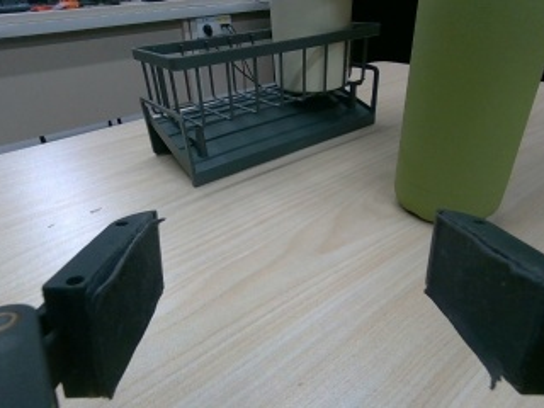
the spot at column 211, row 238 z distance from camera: 24.7 centimetres.
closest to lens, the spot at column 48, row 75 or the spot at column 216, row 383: The spot at column 216, row 383.
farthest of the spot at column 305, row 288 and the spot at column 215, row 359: The spot at column 305, row 288.
